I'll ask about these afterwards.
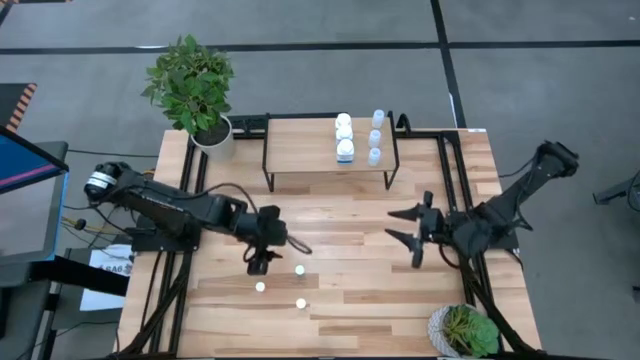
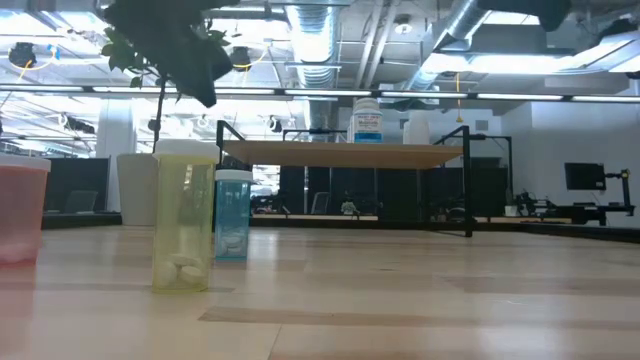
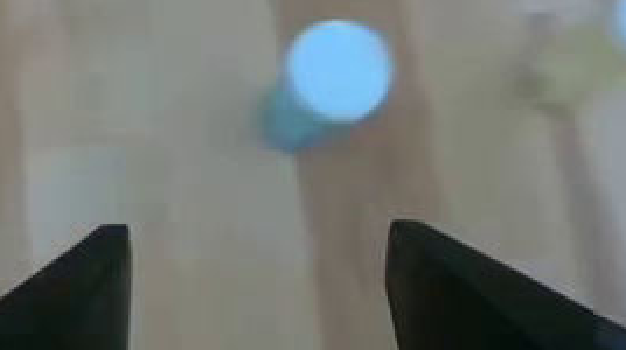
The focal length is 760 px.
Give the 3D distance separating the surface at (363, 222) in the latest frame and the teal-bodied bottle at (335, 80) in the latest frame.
about 2.9 inches
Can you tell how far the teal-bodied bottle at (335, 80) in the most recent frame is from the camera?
about 7.6 inches
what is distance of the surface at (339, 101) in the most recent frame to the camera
about 7.6 inches
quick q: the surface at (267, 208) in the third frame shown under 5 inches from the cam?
no
